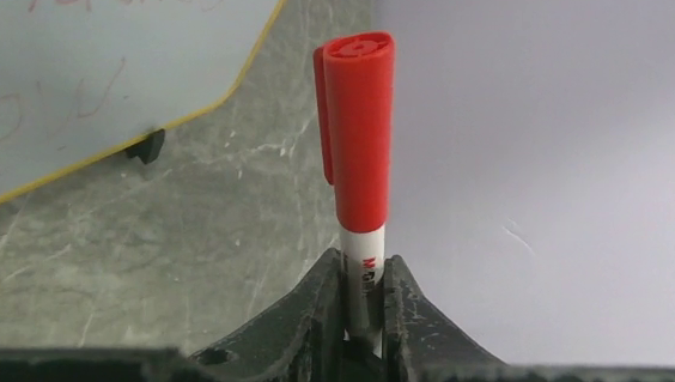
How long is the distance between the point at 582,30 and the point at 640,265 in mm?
321

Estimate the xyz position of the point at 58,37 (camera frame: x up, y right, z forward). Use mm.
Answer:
(69, -126, 249)

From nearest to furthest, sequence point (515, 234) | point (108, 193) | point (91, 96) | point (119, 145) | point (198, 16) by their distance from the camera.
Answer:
point (91, 96)
point (198, 16)
point (119, 145)
point (108, 193)
point (515, 234)

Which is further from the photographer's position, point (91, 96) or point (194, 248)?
point (194, 248)

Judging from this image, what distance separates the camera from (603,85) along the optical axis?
0.64 m

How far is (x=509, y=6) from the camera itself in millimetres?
737

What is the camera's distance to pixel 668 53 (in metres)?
0.61

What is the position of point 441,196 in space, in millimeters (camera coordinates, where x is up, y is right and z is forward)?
(-9, 151, 735)

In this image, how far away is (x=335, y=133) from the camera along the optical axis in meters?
0.09

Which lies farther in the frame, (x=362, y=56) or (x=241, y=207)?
(x=241, y=207)

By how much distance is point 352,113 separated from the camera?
0.284 feet

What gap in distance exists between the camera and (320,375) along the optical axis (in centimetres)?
8.9

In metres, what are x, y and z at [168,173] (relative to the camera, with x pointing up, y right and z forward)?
(0.015, -0.139, 0.446)

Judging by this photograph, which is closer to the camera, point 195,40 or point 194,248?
point 195,40

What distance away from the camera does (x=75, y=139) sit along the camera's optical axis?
0.32 m

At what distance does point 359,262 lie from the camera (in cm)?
11.6

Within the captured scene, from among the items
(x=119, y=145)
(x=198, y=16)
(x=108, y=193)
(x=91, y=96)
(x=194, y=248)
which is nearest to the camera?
(x=91, y=96)

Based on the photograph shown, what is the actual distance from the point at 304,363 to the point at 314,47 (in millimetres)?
609

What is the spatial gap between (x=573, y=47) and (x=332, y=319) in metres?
0.69

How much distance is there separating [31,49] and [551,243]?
23.14 inches

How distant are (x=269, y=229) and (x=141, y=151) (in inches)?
7.07

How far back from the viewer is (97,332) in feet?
1.24

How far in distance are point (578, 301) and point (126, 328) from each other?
1.656 feet
